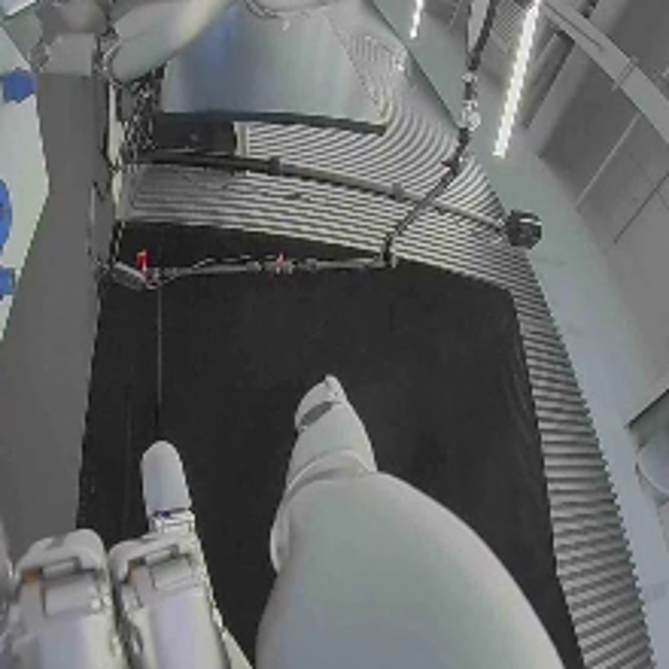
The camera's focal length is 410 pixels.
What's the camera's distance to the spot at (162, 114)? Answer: 0.6 meters
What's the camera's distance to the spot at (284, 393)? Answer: 1.1 meters
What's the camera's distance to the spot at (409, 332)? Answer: 1.3 meters
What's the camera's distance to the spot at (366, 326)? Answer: 1.3 meters
